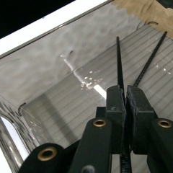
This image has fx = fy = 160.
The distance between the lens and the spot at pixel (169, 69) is 20.0 centimeters.
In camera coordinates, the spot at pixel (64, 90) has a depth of 21.2 centimeters.
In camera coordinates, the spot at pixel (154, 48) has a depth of 22.4 centimeters.
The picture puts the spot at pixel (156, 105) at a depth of 17.8 centimeters.
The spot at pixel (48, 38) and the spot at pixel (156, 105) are 14.2 centimeters apart.
